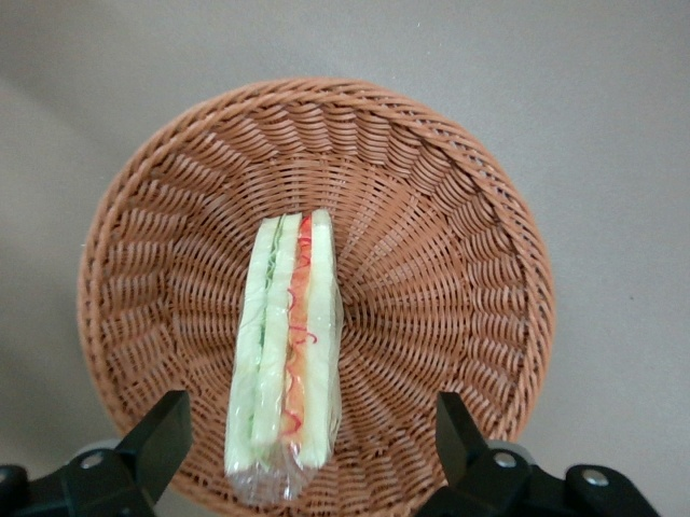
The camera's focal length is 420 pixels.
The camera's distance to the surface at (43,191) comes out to 30.4 cm.
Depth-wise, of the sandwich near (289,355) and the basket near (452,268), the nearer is the sandwich.
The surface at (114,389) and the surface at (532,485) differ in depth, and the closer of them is the surface at (532,485).
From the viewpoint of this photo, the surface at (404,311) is 29.2 cm away.
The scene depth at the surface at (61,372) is 32.7 cm.
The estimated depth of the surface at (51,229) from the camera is 30.9 cm.
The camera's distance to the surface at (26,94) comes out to 29.3 cm.
